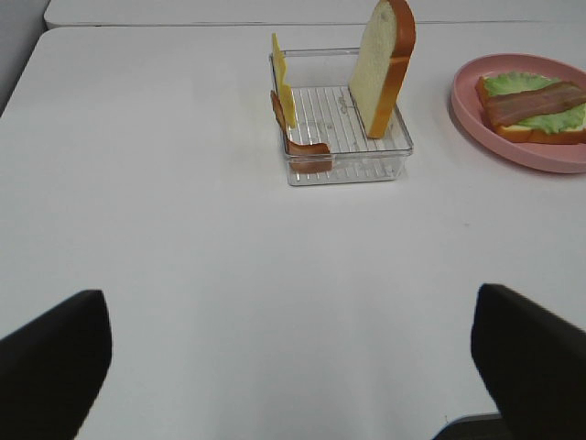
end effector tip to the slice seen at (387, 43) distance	16.1 in
